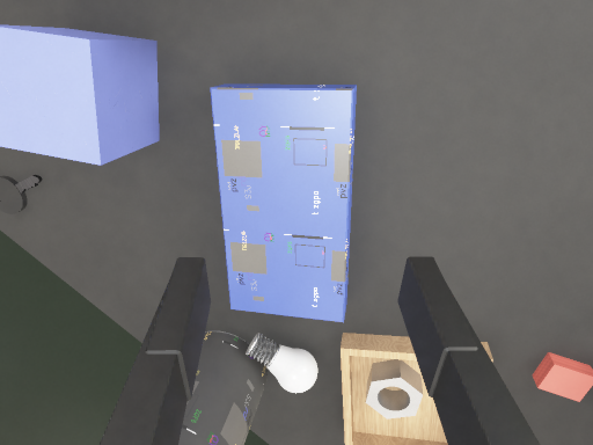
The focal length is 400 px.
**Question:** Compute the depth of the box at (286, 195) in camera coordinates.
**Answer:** 21 centimeters

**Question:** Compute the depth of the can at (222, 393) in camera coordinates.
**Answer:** 24 centimeters

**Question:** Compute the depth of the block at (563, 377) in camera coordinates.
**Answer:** 24 centimeters

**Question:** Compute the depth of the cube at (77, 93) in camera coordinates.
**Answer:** 18 centimeters

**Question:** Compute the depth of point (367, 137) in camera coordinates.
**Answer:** 21 centimeters

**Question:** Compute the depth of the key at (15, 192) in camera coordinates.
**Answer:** 27 centimeters

